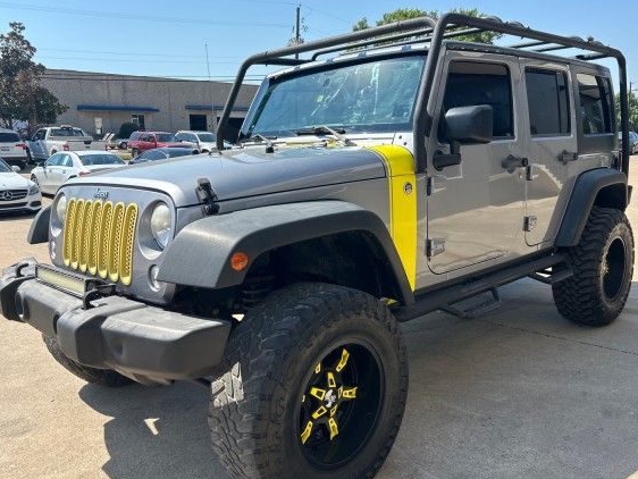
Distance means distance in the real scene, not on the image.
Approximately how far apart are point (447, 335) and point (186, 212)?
9.89 feet

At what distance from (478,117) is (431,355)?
2.02 m

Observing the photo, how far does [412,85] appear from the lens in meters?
3.34

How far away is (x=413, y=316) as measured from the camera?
128 inches

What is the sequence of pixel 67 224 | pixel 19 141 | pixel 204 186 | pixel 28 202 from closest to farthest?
1. pixel 204 186
2. pixel 67 224
3. pixel 28 202
4. pixel 19 141

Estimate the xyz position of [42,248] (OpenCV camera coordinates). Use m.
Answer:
(-4.12, 0.13, 8.96)

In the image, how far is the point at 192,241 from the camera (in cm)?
228

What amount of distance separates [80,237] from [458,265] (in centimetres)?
211

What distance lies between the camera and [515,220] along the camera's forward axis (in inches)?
158

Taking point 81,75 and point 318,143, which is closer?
point 318,143

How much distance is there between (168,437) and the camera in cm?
329

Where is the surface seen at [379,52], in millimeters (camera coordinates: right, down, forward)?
(360, -1105, 3563)

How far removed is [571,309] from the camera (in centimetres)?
478

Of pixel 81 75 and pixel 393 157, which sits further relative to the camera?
pixel 81 75

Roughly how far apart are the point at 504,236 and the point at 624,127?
2275mm

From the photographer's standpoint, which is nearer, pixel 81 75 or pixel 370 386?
pixel 370 386

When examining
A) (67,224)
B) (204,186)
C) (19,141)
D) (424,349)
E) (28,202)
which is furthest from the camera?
(19,141)

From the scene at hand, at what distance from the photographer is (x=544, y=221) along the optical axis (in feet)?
14.3

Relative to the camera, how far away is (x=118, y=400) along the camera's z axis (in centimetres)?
376

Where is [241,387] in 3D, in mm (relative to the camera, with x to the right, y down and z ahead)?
(-297, 565, 2283)

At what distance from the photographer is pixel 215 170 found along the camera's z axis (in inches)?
108

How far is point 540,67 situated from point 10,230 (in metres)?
9.62

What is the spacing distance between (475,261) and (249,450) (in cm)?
204
